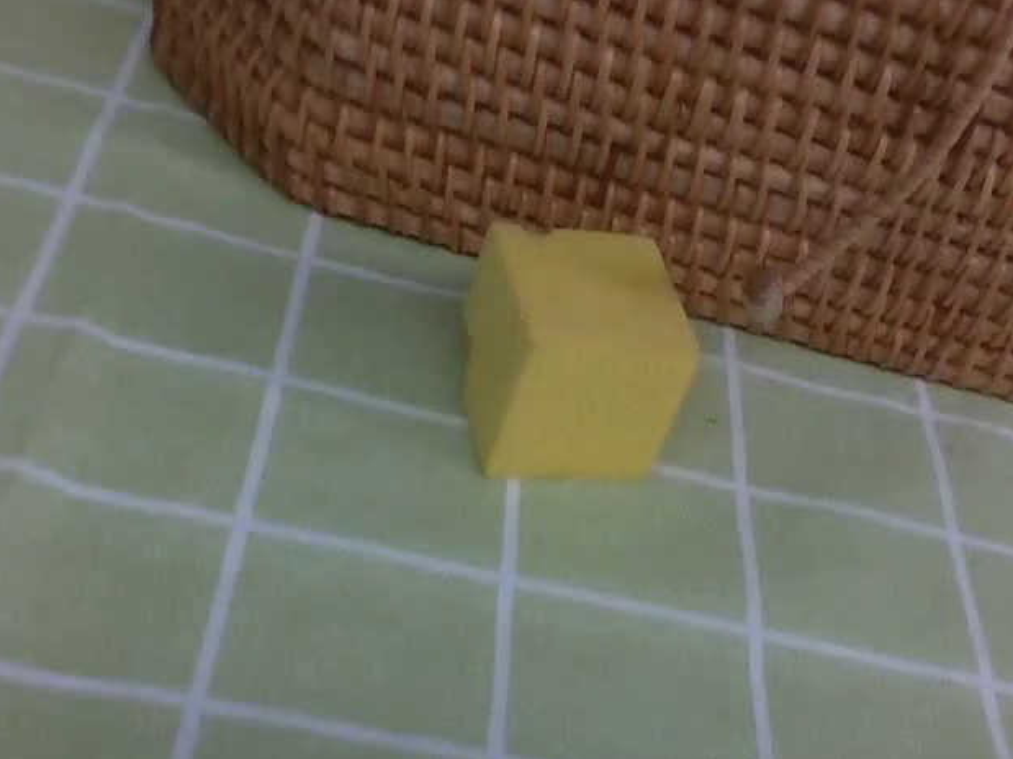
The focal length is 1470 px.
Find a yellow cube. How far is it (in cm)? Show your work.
Location: (570, 349)
Edges: (578, 478), (583, 231)
Size in pixels = sqrt((583 - 578)^2 + (478 - 231)^2) = 247 px
Real size: about 4.7 cm
Distance = focal length * real size / size in pixels = 1470 * 4.7 / 247 = 28.0 cm
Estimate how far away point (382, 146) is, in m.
0.30
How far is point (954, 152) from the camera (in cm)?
29.2
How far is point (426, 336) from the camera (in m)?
0.31
